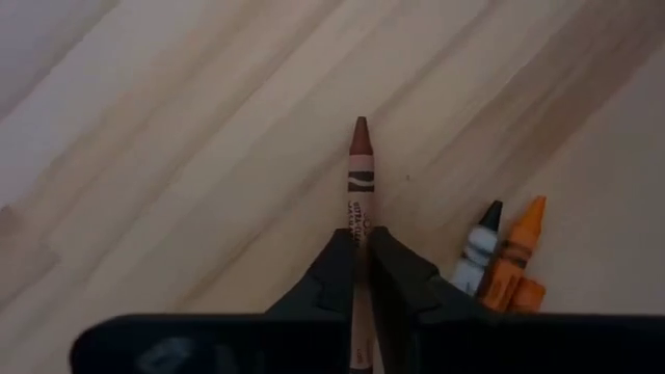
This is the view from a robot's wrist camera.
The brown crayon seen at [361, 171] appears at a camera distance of 9.7 centimeters.
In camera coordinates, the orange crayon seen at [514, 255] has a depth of 9.5 centimeters.
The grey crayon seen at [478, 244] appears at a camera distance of 9.5 centimeters.
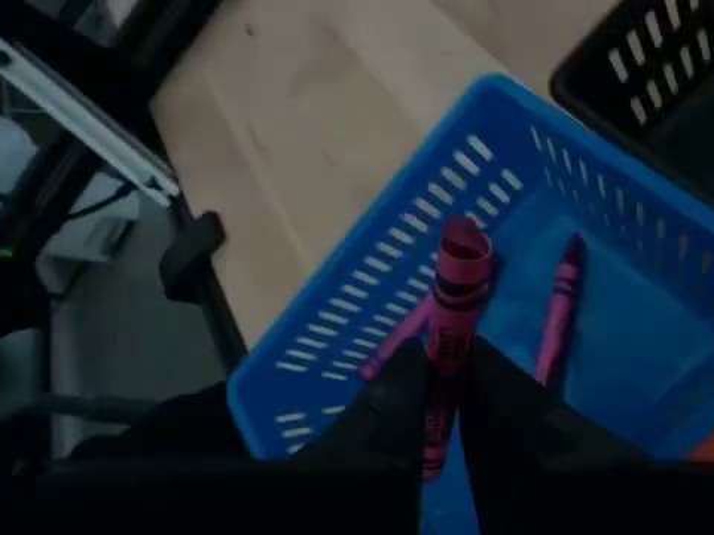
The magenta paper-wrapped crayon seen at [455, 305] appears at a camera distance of 8.1 centimeters.
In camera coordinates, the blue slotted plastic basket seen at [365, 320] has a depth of 19.9 centimeters.
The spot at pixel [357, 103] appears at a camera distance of 26.1 centimeters.
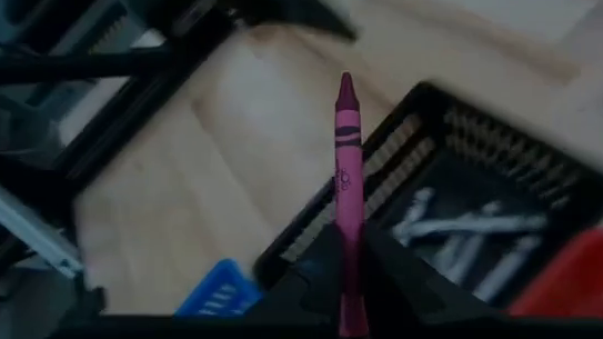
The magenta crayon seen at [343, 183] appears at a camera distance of 10.1 centimeters.
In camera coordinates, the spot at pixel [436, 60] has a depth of 27.0 centimeters.
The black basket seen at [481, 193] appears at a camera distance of 21.1 centimeters.
